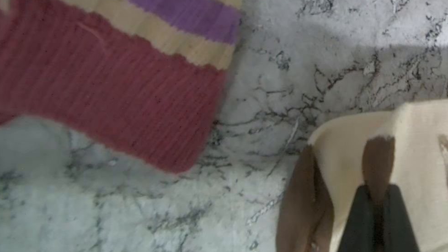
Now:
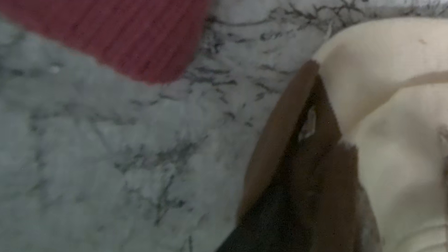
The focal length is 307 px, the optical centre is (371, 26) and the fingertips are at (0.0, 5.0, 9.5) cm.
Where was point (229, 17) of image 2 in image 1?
[227, 120]
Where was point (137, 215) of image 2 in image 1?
out of view
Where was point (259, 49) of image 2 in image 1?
[248, 140]
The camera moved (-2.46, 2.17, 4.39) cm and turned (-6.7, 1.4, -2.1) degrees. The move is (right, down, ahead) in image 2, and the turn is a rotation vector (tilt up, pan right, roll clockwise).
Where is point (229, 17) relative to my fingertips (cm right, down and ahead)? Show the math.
Match in image 1: (227, 120)
Lens distortion: small, but non-square pixels can throw off triangulation
Depth by eye ≈ 8.8 cm
Right of the camera = (x - centre x) × depth / focal length = (229 - 371) × 8.8 / 307 = -4.1 cm
Down from the camera = (y - centre y) × depth / focal length = (17 - 26) × 8.8 / 307 = -0.3 cm
Offset = (right, down, depth) - fingertips = (-4.1, -0.3, 8.8) - (0.0, 5.0, 9.5) = (-4.1, -5.3, -0.7) cm
Would closing now pinch that exact spot? no
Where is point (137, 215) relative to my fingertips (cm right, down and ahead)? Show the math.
Match in image 1: out of view, so can't triangulate
Depth by eye ≈ 8.9 cm
Right of the camera ≈ -6.8 cm
Down from the camera ≈ 5.1 cm
Offset = (right, down, depth) - fingertips = (-6.8, 5.1, 8.9) - (0.0, 5.0, 9.5) = (-6.8, 0.1, -0.6) cm
Would closing now pinch that exact spot? no
